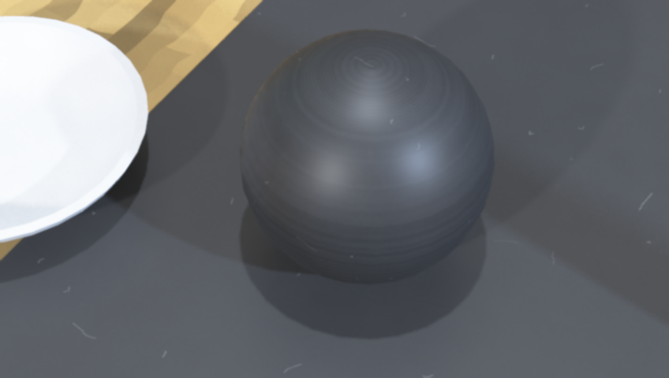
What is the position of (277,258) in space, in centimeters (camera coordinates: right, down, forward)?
(-1.6, 2.0, 32.4)

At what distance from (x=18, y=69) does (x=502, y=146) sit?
0.15 m

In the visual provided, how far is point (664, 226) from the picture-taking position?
0.33 meters

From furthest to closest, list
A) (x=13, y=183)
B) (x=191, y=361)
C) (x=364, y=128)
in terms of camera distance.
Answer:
1. (x=13, y=183)
2. (x=191, y=361)
3. (x=364, y=128)

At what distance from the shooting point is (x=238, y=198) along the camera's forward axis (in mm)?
338

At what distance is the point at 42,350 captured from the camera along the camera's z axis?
0.30 meters

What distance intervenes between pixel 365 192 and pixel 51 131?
12.1 centimetres

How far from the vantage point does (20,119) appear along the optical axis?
0.35 m

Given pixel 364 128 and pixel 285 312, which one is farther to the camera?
pixel 285 312

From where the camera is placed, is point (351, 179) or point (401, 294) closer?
point (351, 179)

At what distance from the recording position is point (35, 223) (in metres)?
0.31

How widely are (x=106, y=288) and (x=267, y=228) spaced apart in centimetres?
5.4

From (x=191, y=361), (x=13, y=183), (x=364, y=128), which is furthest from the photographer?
(x=13, y=183)

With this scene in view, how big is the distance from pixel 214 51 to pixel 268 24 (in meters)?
0.02

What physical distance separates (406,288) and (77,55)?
0.415 feet

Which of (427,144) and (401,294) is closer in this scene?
(427,144)

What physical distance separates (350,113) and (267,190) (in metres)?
0.03

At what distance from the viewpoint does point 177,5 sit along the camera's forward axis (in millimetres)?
393

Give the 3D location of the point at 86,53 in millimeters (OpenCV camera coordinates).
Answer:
(-76, -42, 356)

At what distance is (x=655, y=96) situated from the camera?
0.37 metres

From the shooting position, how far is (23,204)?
0.33 metres

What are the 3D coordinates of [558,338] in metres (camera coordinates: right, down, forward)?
(0.060, 0.040, 0.309)

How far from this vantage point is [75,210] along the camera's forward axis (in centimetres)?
31.0
